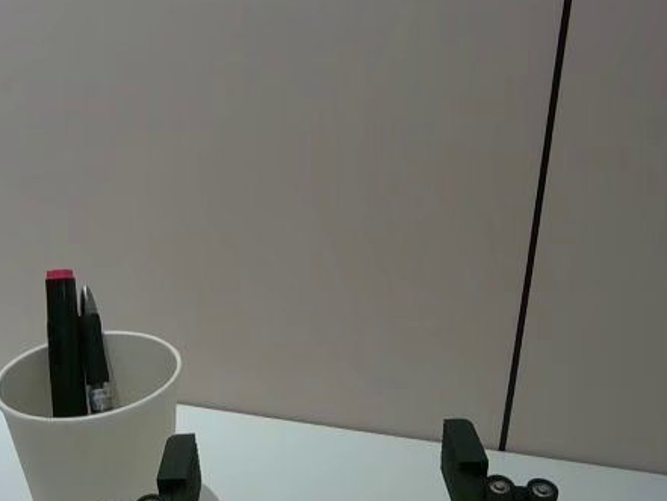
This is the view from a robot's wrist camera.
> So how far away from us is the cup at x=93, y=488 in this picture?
Its depth is about 269mm.
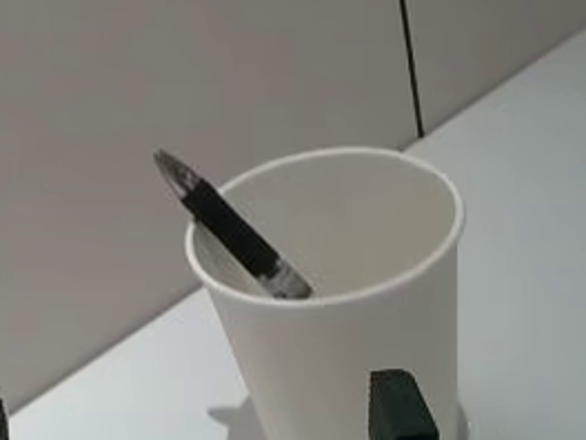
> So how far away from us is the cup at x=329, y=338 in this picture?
Its depth is about 258mm.
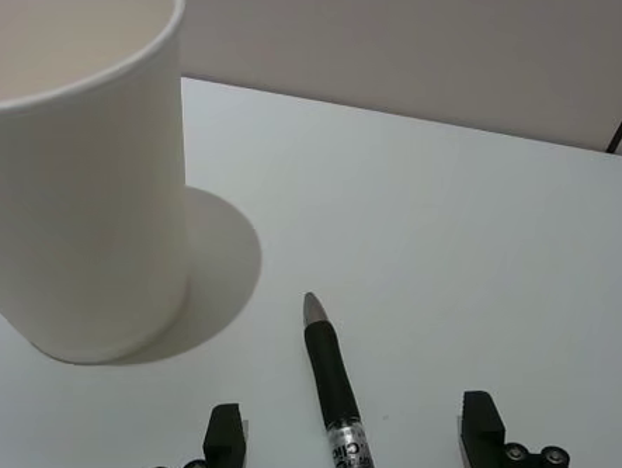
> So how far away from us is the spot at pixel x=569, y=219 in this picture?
Its depth is about 266mm.
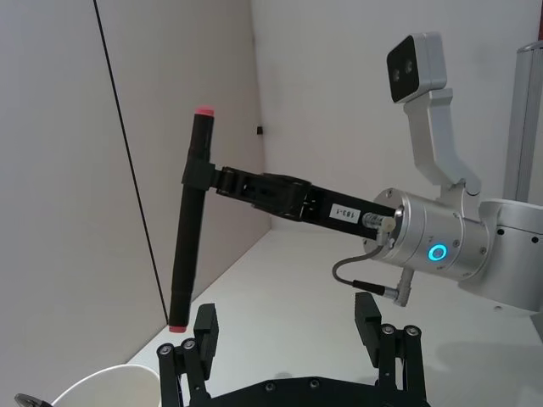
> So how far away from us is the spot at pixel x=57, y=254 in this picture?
Its depth is about 366mm.
